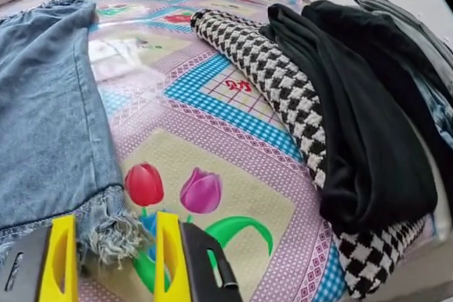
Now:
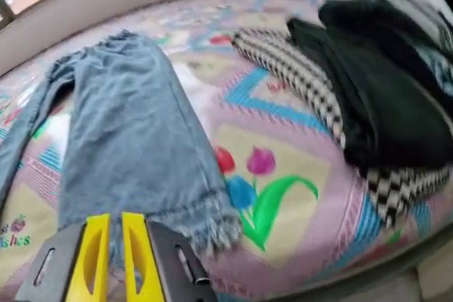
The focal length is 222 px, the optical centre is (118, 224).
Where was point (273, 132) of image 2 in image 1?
[225, 147]
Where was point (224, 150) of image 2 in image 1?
[151, 167]
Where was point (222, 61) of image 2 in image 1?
[174, 42]
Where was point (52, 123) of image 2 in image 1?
out of view
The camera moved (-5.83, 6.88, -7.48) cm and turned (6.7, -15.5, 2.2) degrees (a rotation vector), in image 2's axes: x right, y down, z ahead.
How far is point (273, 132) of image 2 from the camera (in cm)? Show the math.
Same point in image 1: (225, 147)
Lens distortion: too large to triangulate
Depth by eye ~ 26.1 cm
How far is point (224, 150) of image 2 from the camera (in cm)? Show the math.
Same point in image 1: (151, 167)
Lens distortion: too large to triangulate
Depth by eye ~ 27.8 cm
